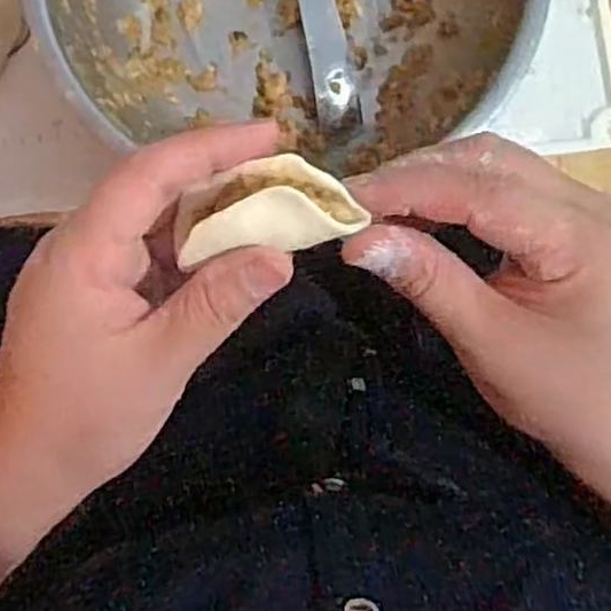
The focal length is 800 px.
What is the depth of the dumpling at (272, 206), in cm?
24.5
